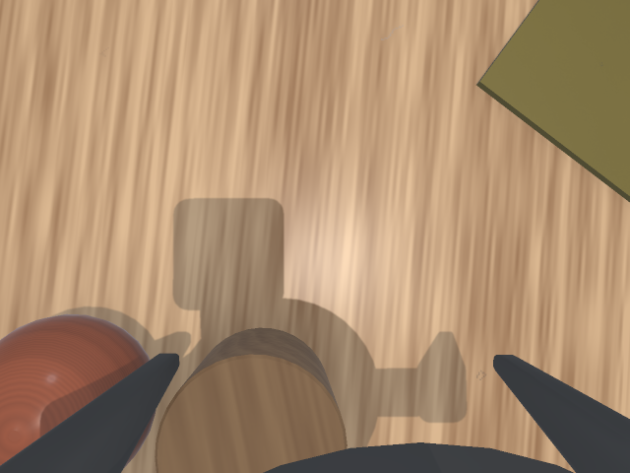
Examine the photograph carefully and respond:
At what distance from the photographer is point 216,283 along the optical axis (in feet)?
0.61

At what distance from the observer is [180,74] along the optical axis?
188 millimetres

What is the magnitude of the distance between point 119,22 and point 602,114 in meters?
0.20

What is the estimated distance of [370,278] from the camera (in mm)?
189

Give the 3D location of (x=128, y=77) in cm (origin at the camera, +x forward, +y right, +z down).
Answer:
(18.6, -7.4, -6.3)

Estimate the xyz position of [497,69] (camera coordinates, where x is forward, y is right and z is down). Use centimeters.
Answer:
(19.3, 7.5, -6.9)

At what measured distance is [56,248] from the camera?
18.1 centimetres

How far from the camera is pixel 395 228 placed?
0.625ft

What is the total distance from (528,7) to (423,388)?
0.17m

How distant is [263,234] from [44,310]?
0.290 feet

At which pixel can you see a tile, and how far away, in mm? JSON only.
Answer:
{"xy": [572, 82], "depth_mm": 194}

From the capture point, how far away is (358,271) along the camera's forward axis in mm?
188

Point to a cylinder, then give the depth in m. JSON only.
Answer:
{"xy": [251, 409], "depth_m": 0.130}

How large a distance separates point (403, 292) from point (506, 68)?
10.1cm

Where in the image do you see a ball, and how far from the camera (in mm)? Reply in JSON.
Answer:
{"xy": [59, 374], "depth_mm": 130}

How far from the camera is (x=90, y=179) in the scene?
0.18 meters

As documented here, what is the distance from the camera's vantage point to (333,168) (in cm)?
19.0
